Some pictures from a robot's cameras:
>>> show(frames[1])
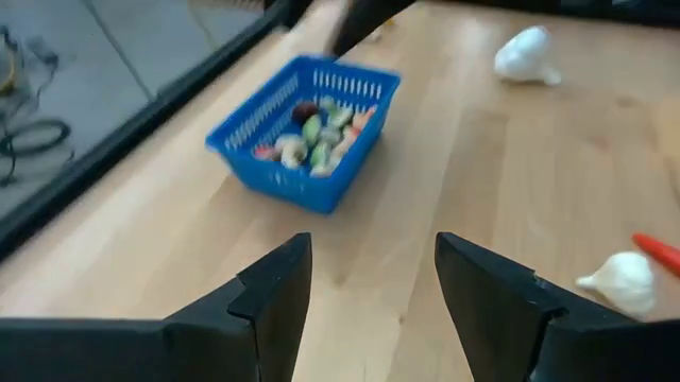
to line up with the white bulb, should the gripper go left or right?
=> right
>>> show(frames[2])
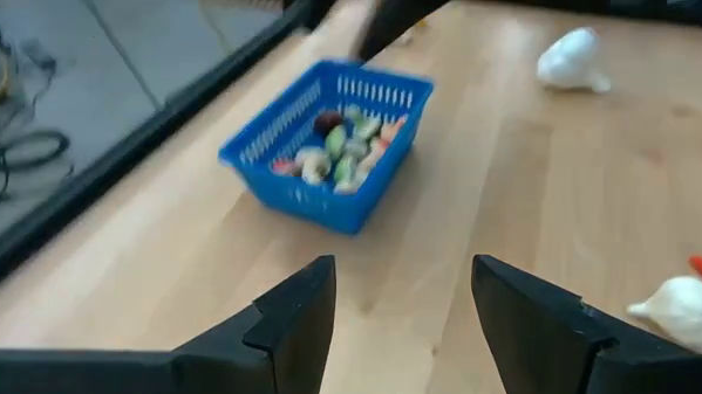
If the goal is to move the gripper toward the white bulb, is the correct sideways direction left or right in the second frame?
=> right
